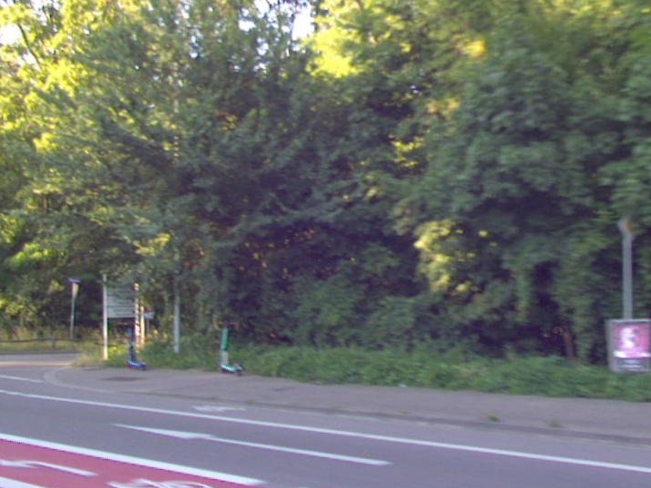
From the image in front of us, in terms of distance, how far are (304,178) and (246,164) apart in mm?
1978

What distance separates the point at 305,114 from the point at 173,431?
11.9 meters

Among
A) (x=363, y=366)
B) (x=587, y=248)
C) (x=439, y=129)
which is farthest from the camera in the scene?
(x=439, y=129)

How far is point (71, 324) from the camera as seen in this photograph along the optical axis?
4061 centimetres

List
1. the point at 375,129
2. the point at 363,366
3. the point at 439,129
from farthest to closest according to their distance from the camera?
the point at 375,129 > the point at 439,129 > the point at 363,366

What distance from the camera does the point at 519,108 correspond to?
17.3 m

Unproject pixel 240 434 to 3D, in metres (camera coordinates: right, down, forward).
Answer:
(-1.11, 2.44, 11.87)

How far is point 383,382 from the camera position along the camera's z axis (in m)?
18.2

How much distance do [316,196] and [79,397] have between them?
6.77 metres

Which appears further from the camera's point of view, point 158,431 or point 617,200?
point 617,200

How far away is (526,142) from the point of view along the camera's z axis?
1725 cm

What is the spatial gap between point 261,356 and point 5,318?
71.4 ft

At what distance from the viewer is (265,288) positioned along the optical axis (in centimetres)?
2260

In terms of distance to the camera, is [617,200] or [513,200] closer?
[617,200]

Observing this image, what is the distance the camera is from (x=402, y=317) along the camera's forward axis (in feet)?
72.1

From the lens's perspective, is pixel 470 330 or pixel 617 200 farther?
pixel 470 330

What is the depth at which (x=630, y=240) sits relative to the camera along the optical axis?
16.4m

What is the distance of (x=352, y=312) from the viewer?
21.5 meters

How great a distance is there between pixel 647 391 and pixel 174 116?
40.2ft

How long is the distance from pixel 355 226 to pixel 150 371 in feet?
21.7

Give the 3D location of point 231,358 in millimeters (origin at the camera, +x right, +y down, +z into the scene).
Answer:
(-2259, 2737, 22086)

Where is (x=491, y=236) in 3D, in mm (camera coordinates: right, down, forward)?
(3356, -152, 18178)

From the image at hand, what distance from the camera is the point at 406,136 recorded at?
21738mm
